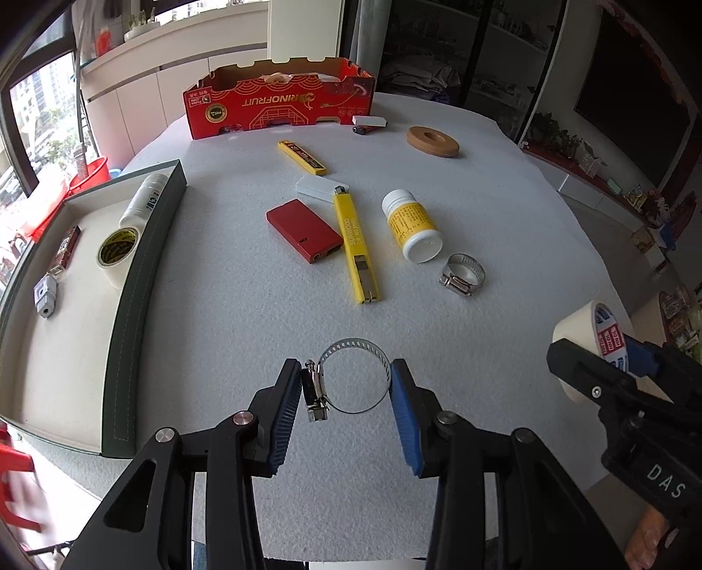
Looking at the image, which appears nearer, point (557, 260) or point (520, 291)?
point (520, 291)

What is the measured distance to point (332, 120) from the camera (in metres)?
0.372

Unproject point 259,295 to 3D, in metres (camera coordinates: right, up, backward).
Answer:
(-0.061, 0.003, -0.189)

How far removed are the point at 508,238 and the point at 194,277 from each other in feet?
1.023

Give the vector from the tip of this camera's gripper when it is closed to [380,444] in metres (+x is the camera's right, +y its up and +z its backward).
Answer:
(0.022, -0.051, -0.011)

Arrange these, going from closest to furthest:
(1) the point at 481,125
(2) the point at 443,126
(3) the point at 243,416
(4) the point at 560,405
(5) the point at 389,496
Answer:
(3) the point at 243,416 < (5) the point at 389,496 < (4) the point at 560,405 < (2) the point at 443,126 < (1) the point at 481,125

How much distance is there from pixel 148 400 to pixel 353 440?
0.137m

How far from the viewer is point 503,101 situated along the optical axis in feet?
3.348

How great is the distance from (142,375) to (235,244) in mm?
130

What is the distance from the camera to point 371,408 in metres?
0.153

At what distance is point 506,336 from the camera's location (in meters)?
0.188

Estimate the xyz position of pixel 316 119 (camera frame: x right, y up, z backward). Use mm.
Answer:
(-44, 282, -354)

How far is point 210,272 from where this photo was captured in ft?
0.641

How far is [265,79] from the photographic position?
1.198 ft

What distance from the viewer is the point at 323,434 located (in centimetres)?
14.3

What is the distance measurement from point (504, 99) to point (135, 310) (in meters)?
1.788

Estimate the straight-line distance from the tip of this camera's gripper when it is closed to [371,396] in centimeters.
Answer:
4.0

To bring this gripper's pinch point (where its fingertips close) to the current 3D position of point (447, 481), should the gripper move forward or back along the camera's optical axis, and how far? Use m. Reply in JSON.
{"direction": "back", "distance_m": 0.078}

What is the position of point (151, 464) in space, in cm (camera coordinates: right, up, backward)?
(-5.7, -4.8, -5.2)

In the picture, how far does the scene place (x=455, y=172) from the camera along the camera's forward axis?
0.319 meters

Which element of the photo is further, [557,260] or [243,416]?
[557,260]

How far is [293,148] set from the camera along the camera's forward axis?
0.959 feet

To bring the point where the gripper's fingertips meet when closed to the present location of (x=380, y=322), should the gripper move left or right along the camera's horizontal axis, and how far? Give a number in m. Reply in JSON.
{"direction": "right", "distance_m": 0.025}

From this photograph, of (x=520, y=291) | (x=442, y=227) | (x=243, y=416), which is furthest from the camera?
(x=442, y=227)

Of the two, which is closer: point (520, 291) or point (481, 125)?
point (520, 291)

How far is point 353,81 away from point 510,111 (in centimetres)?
145.2

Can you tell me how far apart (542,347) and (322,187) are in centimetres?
25.4
